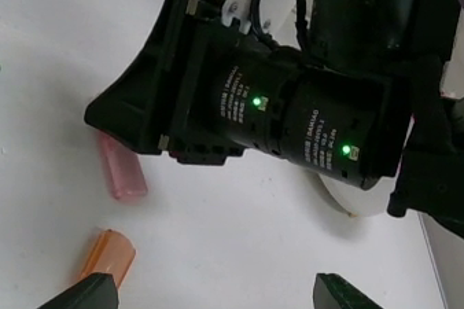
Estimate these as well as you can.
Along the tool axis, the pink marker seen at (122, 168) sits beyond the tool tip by 187 mm.
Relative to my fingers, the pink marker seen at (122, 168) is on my left.
